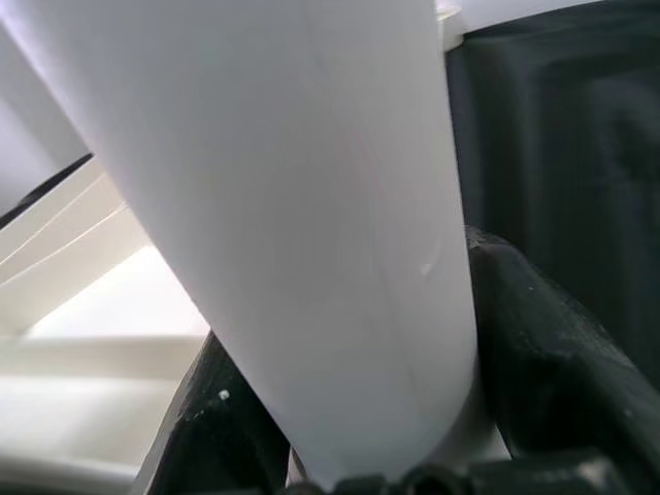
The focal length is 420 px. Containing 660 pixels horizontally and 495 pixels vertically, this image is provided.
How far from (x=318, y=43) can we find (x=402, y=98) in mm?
13

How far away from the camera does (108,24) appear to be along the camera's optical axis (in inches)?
1.57

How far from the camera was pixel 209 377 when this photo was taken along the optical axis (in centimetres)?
6.1

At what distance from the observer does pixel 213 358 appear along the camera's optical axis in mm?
64

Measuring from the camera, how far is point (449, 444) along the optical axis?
0.206ft

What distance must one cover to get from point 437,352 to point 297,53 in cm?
4.0

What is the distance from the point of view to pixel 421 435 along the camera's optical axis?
6.0cm

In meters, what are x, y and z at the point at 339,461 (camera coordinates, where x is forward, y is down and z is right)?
(0.062, 0.033, 0.001)

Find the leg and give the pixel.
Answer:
[309, 206]

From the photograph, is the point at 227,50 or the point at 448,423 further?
the point at 448,423

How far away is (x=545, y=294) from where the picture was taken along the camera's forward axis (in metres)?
0.06

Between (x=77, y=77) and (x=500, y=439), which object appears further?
(x=500, y=439)

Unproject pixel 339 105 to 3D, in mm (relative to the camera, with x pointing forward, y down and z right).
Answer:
(45, -15, 1)

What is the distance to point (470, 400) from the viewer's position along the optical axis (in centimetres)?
6.3

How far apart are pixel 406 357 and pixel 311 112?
1.28 inches

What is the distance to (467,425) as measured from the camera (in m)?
0.06

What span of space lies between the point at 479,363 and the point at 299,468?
3.3 centimetres
